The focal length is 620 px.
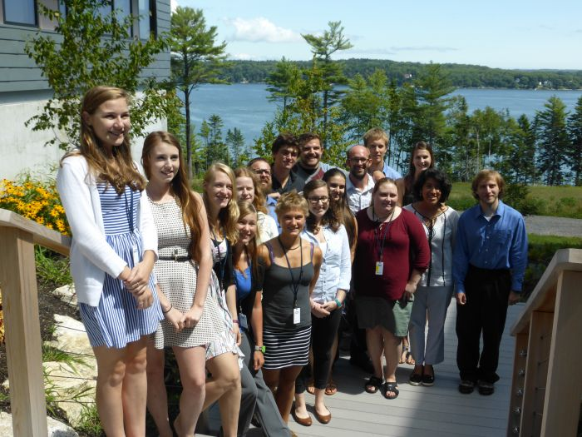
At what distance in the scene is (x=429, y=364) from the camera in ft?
17.8

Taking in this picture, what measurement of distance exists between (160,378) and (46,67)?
6.38 meters

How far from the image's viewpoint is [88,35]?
833 centimetres

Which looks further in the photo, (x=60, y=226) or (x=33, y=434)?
(x=60, y=226)

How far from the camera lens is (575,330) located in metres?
2.14

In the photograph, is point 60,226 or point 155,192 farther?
point 60,226

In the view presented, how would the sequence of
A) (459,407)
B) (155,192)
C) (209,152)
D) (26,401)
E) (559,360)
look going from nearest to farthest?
(559,360) → (26,401) → (155,192) → (459,407) → (209,152)

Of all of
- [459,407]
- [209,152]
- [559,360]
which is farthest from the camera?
[209,152]

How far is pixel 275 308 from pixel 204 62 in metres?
61.1

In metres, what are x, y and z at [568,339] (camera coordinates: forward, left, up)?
(2.14, -0.95, -0.41)

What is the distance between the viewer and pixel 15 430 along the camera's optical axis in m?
2.63

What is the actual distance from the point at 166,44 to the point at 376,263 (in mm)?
5826

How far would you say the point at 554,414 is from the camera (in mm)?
2203

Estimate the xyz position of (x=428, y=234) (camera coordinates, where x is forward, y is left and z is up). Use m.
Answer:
(5.20, -1.15, -0.13)

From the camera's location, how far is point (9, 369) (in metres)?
2.59

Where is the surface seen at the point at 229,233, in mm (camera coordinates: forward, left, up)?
(3816, 375, -92)

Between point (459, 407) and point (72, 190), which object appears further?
point (459, 407)

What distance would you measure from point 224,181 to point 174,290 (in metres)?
0.80

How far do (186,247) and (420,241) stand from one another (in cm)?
233

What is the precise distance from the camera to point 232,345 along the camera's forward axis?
3.56m

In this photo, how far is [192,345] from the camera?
327cm

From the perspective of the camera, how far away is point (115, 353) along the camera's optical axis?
282 cm

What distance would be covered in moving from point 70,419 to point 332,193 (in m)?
2.43
